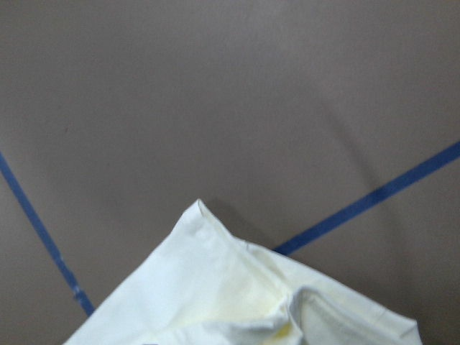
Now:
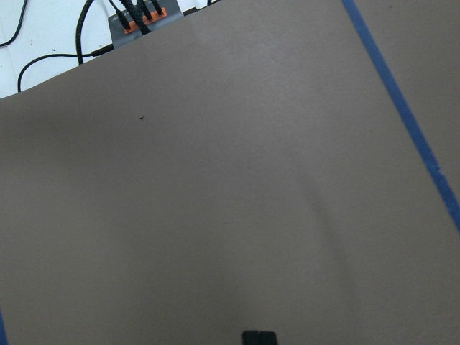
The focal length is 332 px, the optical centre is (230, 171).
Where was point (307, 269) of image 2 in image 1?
[281, 29]
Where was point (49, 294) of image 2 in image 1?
[37, 126]
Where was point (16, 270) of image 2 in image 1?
[2, 113]
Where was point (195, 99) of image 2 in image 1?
out of view
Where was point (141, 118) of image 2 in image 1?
out of view
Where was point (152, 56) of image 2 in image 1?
out of view
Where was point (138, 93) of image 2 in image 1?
out of view
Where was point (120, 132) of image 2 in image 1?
out of view
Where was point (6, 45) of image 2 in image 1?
out of view
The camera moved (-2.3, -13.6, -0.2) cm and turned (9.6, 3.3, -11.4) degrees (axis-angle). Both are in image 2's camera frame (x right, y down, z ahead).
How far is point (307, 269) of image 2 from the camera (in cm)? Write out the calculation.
Match in image 1: (281, 29)
Lens distortion: small
Corrected for the turn = (281, 29) rotated by (-9.6, -3.3, 11.4) degrees = (280, 102)
Disparity in y = 102 - 269 = -167 px
Pixels from centre = 102 - 171 = -69 px
Depth = (focal length * move down - pixels from centre * move ahead) / disparity = (332 * (-13.6) - (-69) * (-0.2)) / (-167) = (-4515.2 - 13.8) / (-167) = -4529 / (-167) = 27.1 cm
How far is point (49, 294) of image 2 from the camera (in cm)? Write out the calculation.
Match in image 1: (37, 126)
Lens distortion: small
Corrected for the turn = (37, 126) rotated by (-9.6, -3.3, 11.4) degrees = (22, 141)
Disparity in y = 141 - 294 = -153 px
Pixels from centre = 141 - 171 = -30 px
Depth = (focal length * move down - pixels from centre * move ahead) / disparity = (332 * (-13.6) - (-30) * (-0.2)) / (-153) = (-4515.2 - 6) / (-153) = -4521.2 / (-153) = 29.6 cm
